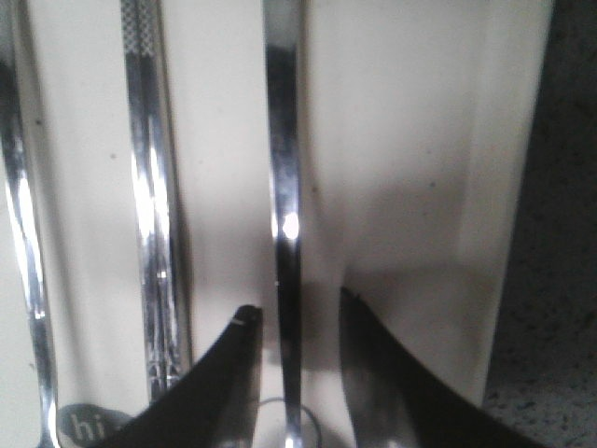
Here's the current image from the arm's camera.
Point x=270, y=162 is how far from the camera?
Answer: 11.7 centimetres.
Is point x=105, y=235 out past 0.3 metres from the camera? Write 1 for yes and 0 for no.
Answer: 0
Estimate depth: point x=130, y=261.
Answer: 13.4 centimetres.
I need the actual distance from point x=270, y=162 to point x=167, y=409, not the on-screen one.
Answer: 6.4 centimetres.
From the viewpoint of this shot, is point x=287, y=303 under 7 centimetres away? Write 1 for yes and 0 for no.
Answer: 0
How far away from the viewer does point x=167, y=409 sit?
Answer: 7.1 centimetres.
